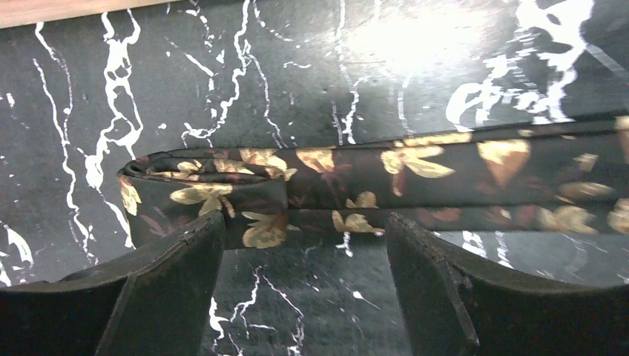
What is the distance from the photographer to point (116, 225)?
0.673 feet

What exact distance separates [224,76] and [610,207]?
0.203 m

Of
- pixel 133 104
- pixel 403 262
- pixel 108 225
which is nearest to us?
pixel 403 262

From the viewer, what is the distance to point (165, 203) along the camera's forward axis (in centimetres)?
14.6

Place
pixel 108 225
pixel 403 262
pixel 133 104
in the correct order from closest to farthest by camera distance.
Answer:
pixel 403 262, pixel 133 104, pixel 108 225

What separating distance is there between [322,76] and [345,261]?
0.345 ft

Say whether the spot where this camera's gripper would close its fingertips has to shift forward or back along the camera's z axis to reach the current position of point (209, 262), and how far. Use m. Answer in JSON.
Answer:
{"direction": "back", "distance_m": 0.019}

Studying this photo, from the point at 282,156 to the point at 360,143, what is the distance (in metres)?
0.042

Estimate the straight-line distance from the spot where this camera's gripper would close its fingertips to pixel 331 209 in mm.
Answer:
25

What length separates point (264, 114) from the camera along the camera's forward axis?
0.172 metres

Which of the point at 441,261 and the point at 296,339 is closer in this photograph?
the point at 441,261

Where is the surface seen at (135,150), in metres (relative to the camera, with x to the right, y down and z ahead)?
(-0.102, -0.018, 0.188)

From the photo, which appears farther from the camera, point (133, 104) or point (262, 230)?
point (133, 104)

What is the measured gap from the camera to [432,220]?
16.9 cm

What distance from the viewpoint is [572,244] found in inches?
6.64

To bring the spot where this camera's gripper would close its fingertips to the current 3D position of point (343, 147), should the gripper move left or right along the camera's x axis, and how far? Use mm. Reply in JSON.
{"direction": "right", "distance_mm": 20}

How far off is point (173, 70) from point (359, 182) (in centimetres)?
11.6

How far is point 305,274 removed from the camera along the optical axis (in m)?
0.196

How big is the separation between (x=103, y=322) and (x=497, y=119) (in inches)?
6.85

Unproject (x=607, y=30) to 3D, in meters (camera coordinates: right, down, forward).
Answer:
(0.132, -0.067, 0.141)

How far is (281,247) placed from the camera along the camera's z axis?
193mm

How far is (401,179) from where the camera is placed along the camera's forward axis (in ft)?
0.516

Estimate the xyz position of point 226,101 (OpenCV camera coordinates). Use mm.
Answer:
(-44, -43, 173)

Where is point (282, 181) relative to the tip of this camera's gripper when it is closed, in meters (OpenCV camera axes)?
(-0.010, -0.018, -0.003)

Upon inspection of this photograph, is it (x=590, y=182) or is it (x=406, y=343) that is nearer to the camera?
(x=590, y=182)

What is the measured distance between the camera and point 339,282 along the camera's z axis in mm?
194

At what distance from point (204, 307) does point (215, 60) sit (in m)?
0.121
